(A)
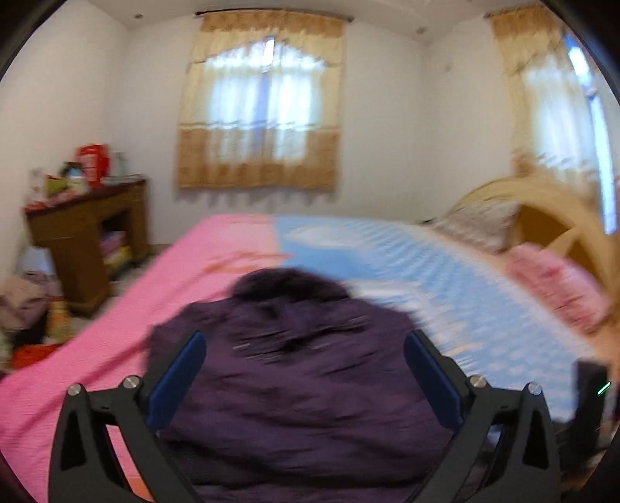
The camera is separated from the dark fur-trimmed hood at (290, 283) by 0.50 m.
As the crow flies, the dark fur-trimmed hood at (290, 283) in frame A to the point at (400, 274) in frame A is 0.43 m.
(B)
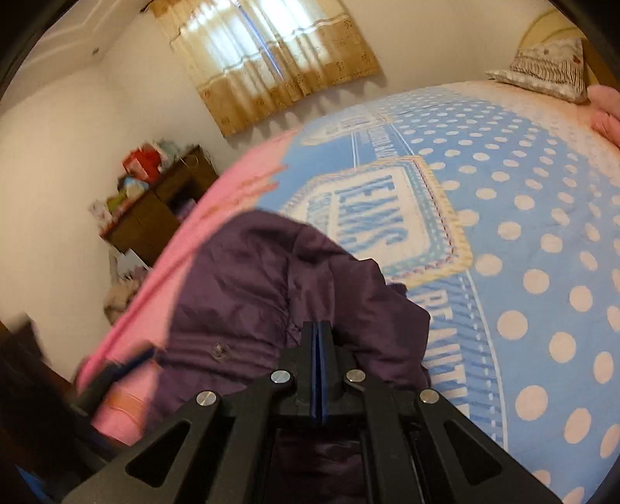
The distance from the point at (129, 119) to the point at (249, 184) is 2.39 m.
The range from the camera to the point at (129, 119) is 1.65 m.
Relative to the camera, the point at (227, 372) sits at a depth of 0.13 m.
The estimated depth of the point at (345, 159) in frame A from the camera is 2.06 m.
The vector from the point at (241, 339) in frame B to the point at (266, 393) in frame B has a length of 0.08 m.
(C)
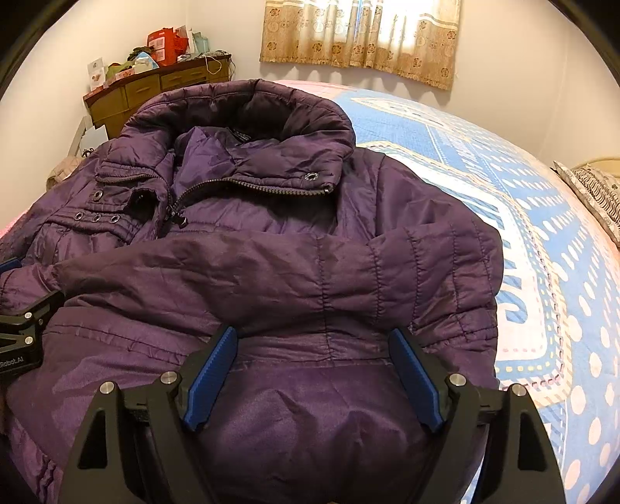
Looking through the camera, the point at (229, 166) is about 0.18 m away.
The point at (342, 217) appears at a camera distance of 0.14 m.
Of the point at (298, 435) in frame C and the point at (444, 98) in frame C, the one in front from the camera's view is the point at (298, 435) in frame C.
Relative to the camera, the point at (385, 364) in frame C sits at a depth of 0.10 m.
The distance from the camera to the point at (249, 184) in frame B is 0.74 m.
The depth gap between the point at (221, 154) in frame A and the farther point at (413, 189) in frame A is 0.44 m.
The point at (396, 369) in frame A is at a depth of 0.33 m.
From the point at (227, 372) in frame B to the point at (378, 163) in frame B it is 0.48 m.
